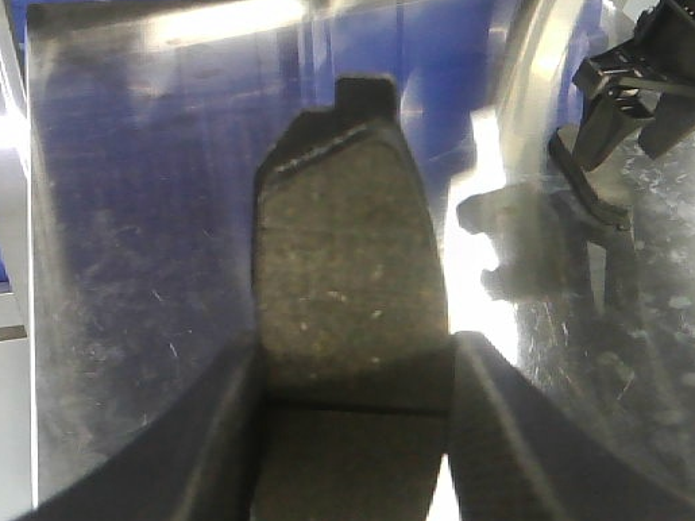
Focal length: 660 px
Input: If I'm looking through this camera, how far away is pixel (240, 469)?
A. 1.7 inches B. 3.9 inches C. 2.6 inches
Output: B. 3.9 inches
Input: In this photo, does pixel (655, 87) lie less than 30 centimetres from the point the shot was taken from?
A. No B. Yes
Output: A. No
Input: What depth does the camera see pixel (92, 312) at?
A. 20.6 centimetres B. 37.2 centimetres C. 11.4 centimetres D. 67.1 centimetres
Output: B. 37.2 centimetres
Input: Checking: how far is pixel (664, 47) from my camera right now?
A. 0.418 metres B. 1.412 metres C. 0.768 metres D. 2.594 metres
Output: A. 0.418 metres
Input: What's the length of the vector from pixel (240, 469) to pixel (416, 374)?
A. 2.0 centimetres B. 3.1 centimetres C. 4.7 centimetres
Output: B. 3.1 centimetres
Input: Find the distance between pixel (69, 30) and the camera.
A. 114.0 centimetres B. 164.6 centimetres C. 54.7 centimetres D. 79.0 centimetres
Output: C. 54.7 centimetres
